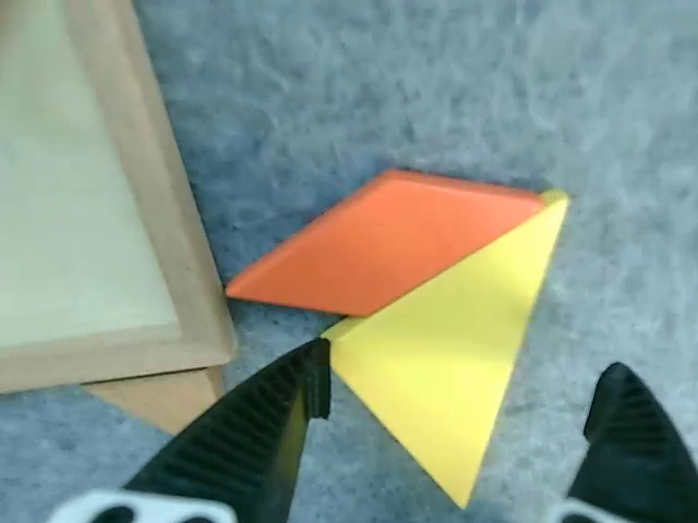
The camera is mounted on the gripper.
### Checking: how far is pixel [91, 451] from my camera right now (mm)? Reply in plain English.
Pixel [91, 451] sits 149mm from the camera.

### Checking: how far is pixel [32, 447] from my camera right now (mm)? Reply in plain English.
Pixel [32, 447] sits 150mm from the camera.

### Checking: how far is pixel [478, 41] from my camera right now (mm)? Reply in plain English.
Pixel [478, 41] sits 102mm from the camera.

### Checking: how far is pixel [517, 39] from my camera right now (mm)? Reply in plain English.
Pixel [517, 39] sits 101mm from the camera.

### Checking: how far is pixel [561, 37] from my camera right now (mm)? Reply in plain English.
Pixel [561, 37] sits 101mm from the camera.

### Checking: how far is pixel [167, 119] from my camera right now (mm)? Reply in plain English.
Pixel [167, 119] sits 103mm from the camera.

